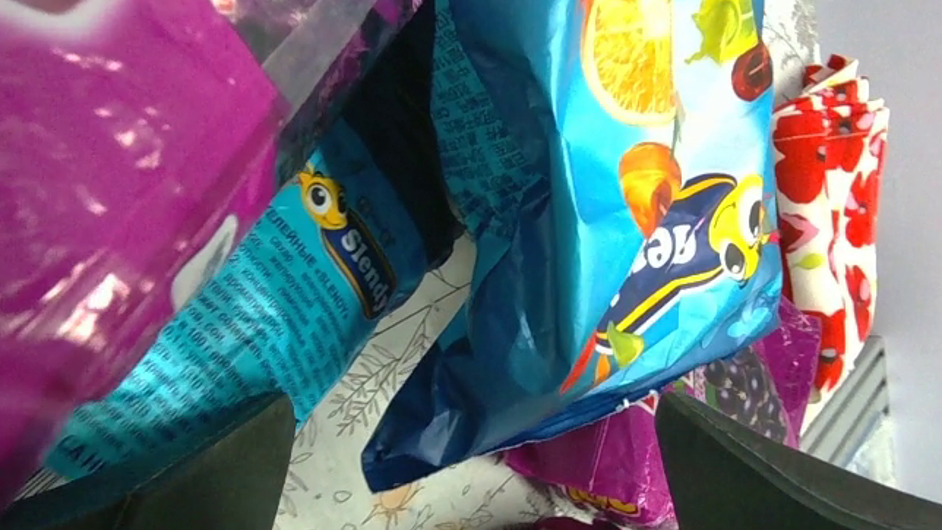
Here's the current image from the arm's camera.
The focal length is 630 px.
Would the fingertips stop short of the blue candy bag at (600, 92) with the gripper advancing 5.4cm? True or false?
False.
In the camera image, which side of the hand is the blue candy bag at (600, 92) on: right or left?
Right.
